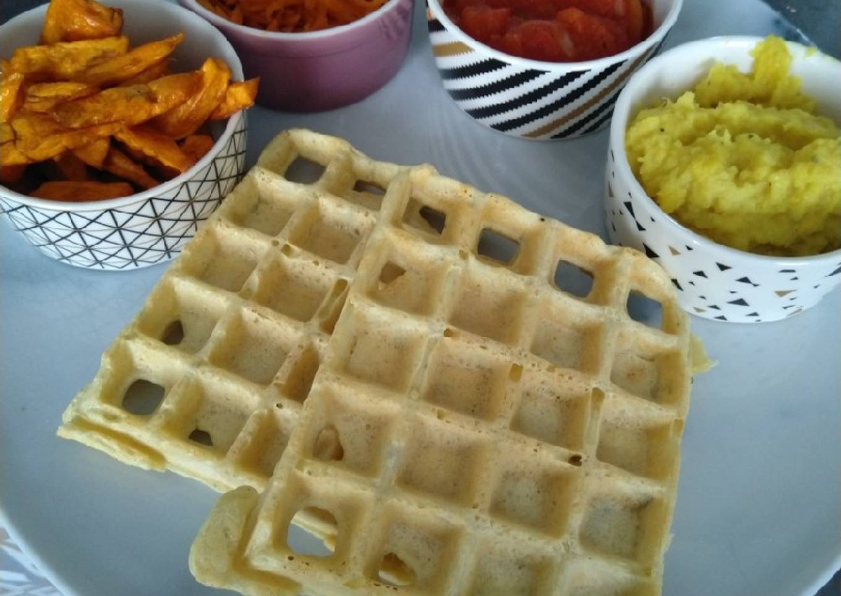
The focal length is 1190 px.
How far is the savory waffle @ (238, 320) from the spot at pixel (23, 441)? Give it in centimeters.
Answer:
Roughly 8.0 cm in a straight line.
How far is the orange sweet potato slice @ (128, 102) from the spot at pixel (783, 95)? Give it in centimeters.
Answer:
Roughly 21.6 cm in a straight line.
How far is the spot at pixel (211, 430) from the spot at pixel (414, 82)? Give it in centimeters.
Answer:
Roughly 17.2 cm in a straight line.
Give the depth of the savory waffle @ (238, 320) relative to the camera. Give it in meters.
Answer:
It's about 0.371 m away.
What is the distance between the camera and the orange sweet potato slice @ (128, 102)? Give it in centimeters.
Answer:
Close to 37.2 cm.
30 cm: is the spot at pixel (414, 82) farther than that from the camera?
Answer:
yep
